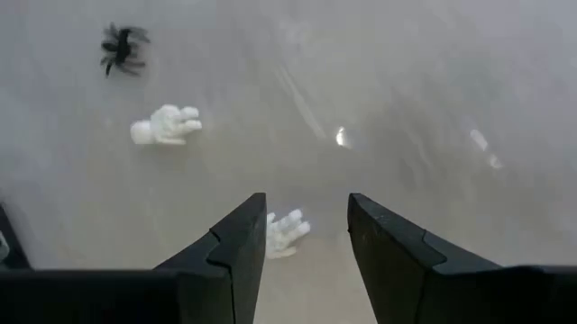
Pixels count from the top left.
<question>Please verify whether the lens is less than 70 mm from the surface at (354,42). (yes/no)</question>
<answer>No</answer>
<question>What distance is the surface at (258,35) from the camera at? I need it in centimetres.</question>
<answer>Around 12.7 cm</answer>
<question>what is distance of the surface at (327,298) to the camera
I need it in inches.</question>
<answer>Around 4.9 in</answer>
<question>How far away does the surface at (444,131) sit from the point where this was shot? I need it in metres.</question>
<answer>Around 0.107 m</answer>
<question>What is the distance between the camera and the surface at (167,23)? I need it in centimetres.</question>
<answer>Around 14.2 cm</answer>
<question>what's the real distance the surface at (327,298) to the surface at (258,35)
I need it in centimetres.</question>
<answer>Around 11.8 cm</answer>
